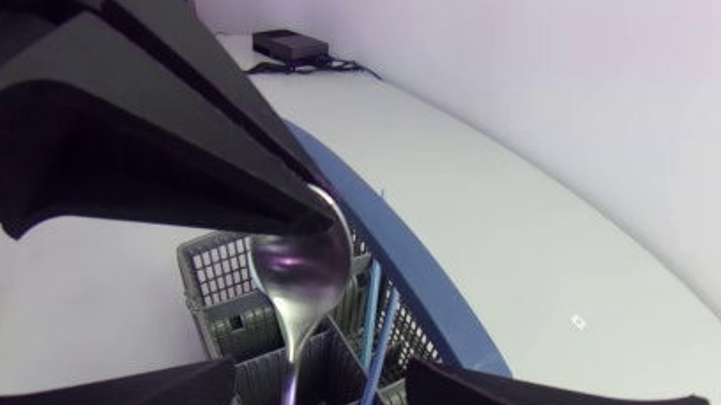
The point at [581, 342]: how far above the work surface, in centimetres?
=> 0.0
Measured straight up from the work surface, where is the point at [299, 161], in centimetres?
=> 26.6
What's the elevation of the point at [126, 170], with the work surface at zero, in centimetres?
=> 26.6
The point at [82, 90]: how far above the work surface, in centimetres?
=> 29.4
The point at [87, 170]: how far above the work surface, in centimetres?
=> 26.7
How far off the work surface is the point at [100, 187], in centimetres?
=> 26.2
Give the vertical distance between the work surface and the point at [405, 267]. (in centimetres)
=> 21.6
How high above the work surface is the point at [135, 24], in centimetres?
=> 30.1
